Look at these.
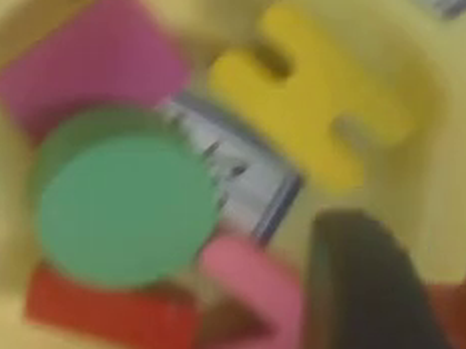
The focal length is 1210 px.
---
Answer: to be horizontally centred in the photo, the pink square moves right.
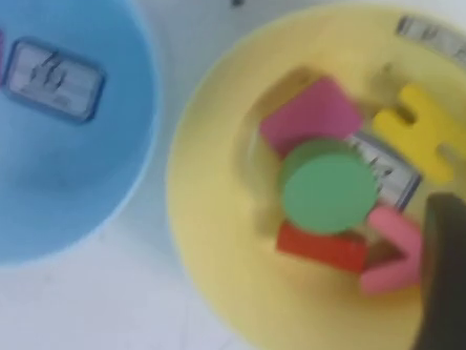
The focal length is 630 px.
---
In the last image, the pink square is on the right.
